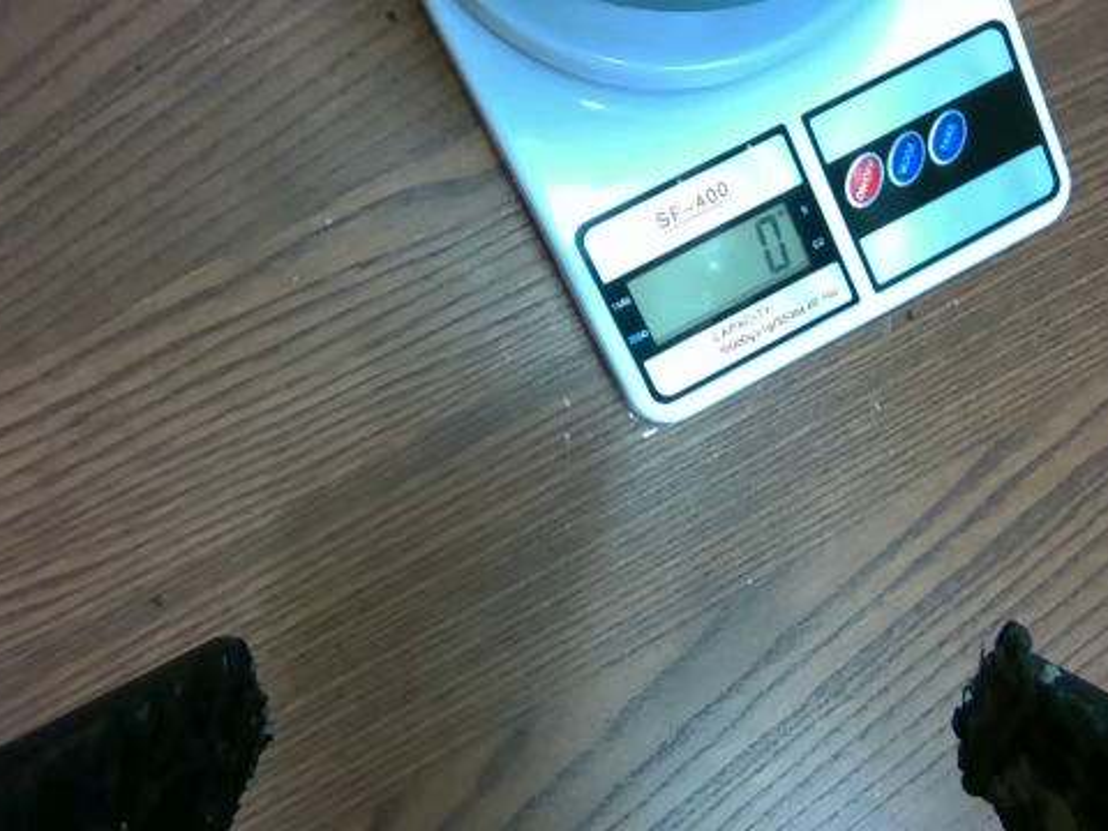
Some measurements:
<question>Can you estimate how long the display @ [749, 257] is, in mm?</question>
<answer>That's around 51 mm.</answer>
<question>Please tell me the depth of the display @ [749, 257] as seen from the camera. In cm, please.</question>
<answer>Close to 21.5 cm.</answer>
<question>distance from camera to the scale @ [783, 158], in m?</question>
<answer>Its depth is about 0.212 m.</answer>
